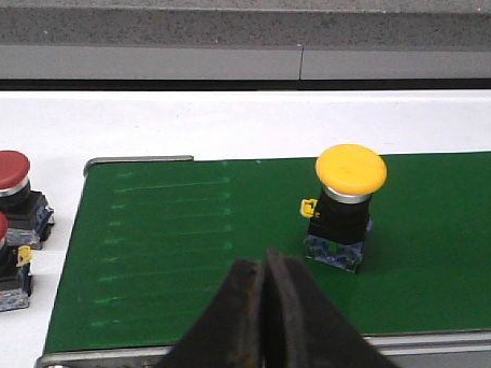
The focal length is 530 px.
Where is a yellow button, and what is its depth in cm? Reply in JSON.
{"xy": [351, 169], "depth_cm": 29.1}
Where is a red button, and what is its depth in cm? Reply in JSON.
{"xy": [1, 169], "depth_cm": 37.2}
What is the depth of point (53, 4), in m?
0.502
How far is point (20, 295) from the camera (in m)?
0.365
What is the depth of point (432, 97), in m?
0.573
